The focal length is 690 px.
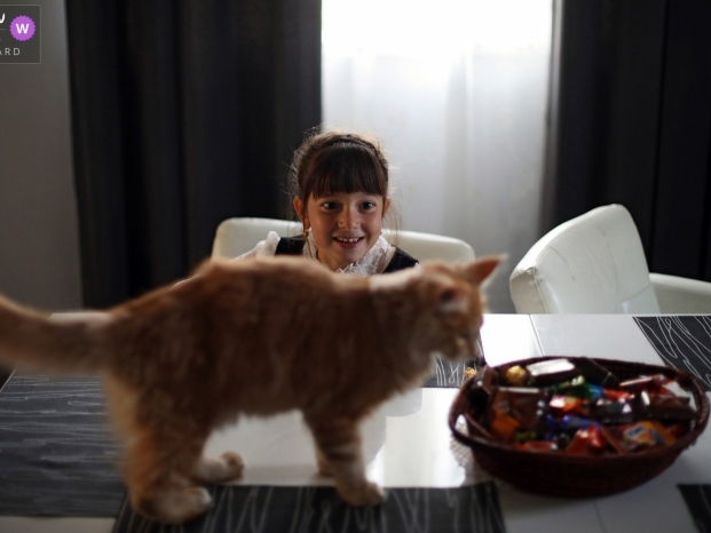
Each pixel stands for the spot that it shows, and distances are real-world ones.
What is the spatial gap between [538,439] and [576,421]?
0.17ft

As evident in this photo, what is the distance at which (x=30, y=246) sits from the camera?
2.34 meters

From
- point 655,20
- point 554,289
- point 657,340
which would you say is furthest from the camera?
point 655,20

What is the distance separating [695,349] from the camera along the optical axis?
3.88 ft

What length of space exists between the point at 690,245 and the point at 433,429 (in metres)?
1.61

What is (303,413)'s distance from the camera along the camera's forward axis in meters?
0.71

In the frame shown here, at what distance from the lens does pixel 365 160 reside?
1431 mm

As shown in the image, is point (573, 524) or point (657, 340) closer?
point (573, 524)

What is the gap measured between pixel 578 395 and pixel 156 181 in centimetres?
160

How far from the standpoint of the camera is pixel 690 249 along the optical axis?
2.21 m

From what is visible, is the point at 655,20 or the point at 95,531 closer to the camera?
the point at 95,531

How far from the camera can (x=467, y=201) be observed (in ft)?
7.74

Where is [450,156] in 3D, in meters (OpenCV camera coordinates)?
(0.32, -0.37, 2.32)

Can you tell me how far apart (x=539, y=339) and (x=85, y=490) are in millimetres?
759

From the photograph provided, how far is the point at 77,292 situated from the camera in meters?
2.38

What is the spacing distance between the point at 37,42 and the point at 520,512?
209 centimetres

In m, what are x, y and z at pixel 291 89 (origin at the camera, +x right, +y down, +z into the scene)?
(-0.19, -0.53, 2.10)

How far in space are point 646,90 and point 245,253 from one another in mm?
1303

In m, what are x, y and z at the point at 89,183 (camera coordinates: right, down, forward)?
(-0.80, -0.25, 2.10)

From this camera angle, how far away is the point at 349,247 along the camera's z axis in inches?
56.1

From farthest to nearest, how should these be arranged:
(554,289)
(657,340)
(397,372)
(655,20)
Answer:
(655,20), (554,289), (657,340), (397,372)

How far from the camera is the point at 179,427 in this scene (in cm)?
68

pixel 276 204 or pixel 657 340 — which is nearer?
pixel 657 340
